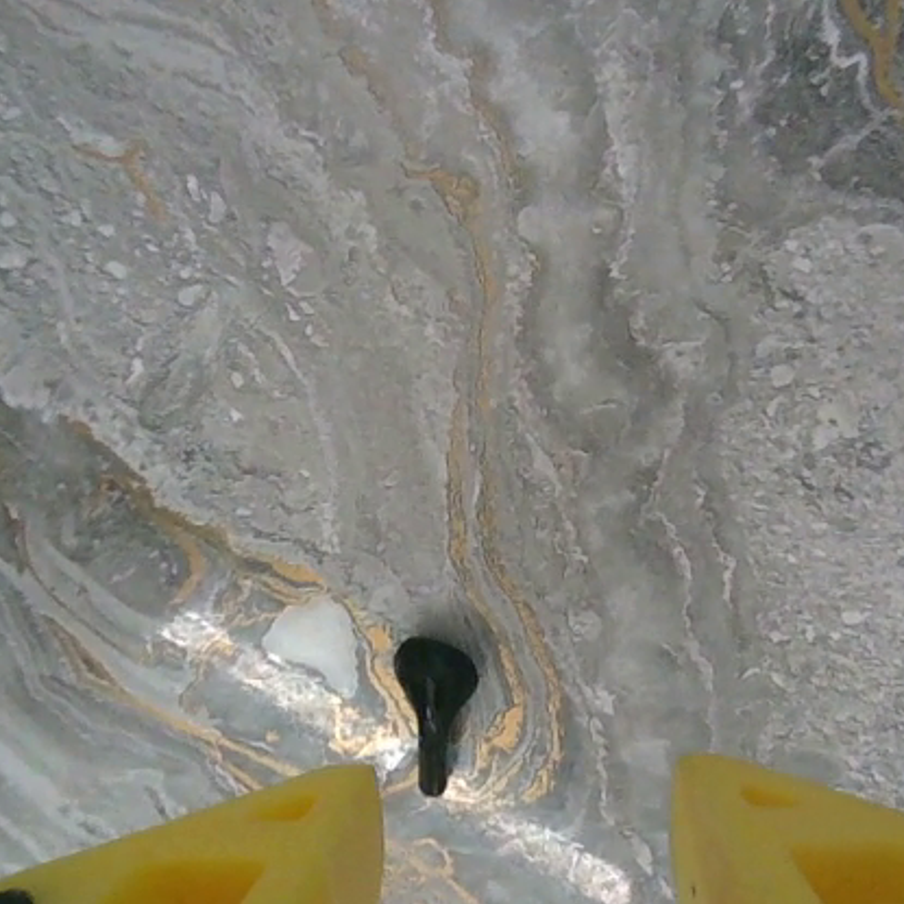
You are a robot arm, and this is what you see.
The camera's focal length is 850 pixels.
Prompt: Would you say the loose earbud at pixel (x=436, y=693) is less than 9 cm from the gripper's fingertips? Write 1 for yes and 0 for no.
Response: 1

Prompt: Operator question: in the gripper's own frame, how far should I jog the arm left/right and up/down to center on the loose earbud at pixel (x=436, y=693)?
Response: 1.6 cm left and 3.2 cm down

